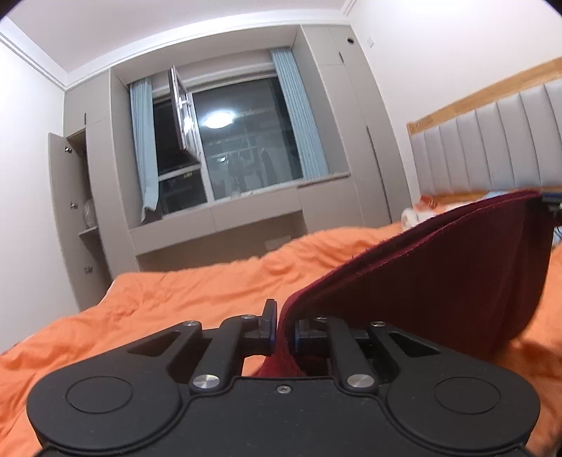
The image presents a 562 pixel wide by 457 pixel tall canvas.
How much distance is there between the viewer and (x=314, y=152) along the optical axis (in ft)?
8.15

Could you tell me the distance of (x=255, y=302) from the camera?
92.8 centimetres

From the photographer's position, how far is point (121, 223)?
1.81 metres

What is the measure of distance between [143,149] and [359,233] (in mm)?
2187

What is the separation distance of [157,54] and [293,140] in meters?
1.79

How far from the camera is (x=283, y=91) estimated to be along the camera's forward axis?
2.44m

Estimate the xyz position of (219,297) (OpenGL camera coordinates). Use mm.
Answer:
(-269, -221, -1032)

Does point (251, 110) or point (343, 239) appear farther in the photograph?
point (251, 110)

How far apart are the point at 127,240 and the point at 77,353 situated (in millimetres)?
1410

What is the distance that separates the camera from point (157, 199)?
207.9 centimetres

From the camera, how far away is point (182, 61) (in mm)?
2088

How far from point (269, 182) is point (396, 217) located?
1445 millimetres

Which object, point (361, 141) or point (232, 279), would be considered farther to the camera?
point (361, 141)

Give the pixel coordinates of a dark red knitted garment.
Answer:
(439,268)

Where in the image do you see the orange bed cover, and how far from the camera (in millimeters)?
[197, 291], 1126 millimeters

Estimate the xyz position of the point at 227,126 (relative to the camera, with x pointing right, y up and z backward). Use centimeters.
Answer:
(-66.5, 133.4, -277.4)

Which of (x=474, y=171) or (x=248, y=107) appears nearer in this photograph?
(x=474, y=171)

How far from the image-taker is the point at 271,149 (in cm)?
288.9

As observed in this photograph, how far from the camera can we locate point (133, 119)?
215.6cm
